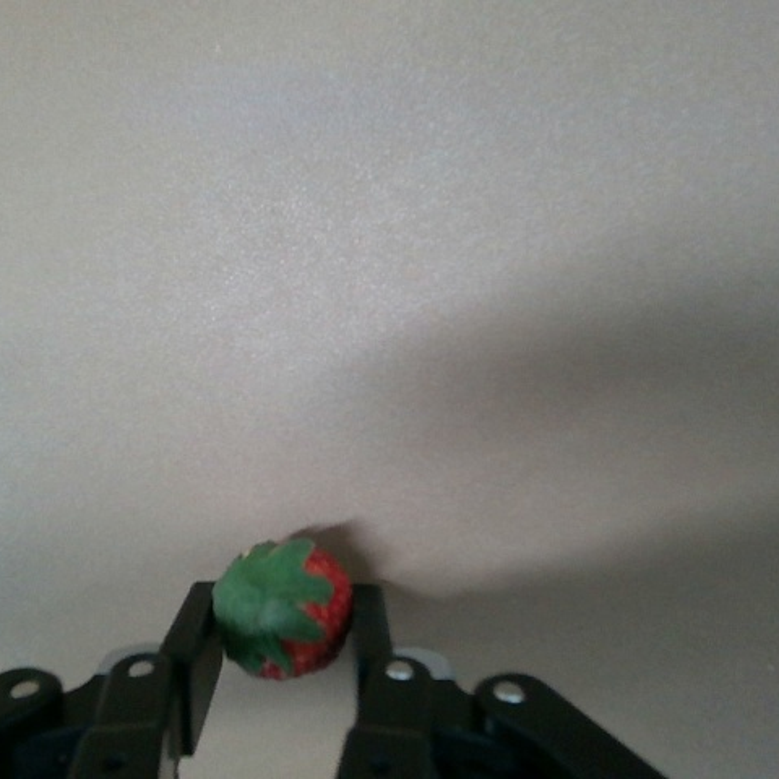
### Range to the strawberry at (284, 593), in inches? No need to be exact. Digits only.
5

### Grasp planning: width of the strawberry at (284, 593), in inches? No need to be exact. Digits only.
1

